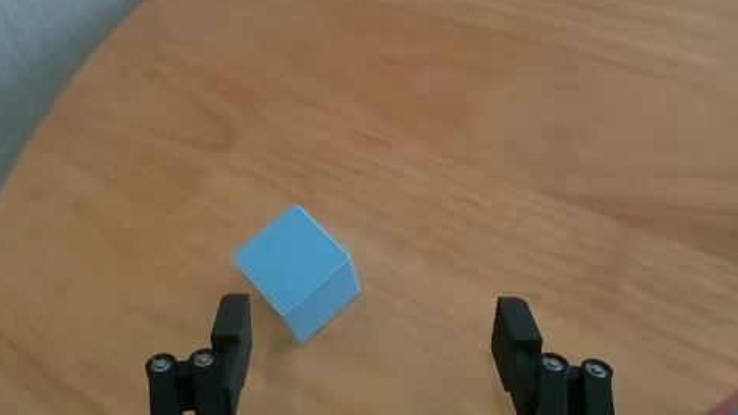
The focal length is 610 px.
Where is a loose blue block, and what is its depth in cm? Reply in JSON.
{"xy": [297, 272], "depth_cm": 20.6}
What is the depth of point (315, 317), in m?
0.215
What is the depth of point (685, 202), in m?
0.230
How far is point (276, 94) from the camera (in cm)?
29.6
